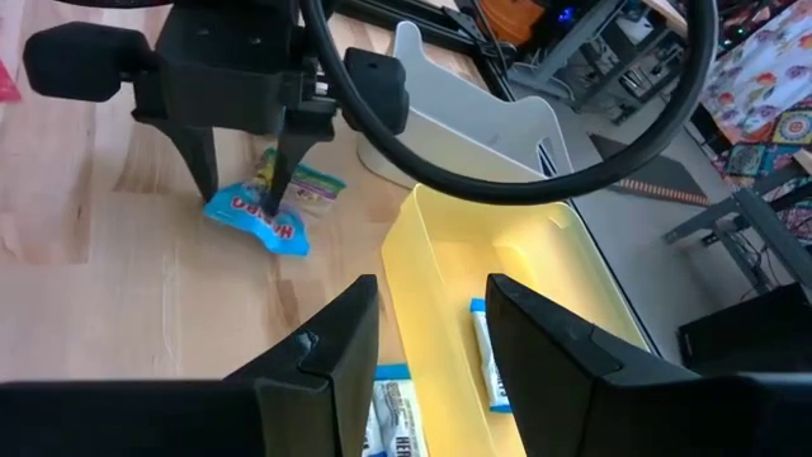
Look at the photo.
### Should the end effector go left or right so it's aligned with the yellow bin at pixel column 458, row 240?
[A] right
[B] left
[A]

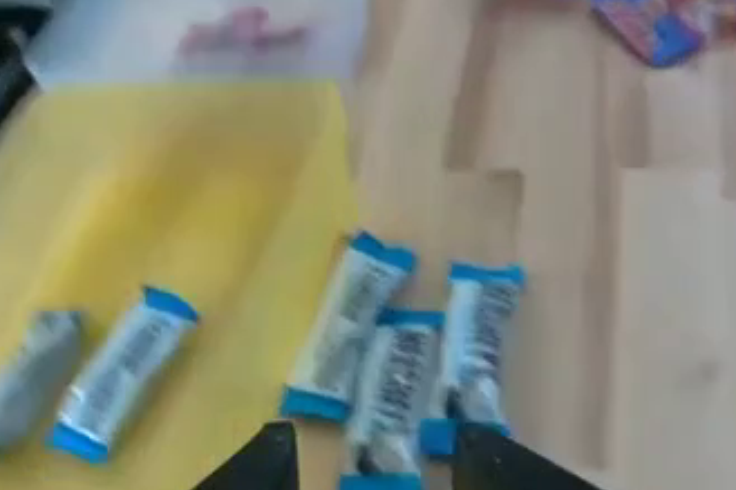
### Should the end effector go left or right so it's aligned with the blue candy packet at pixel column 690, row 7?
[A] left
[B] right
[B]

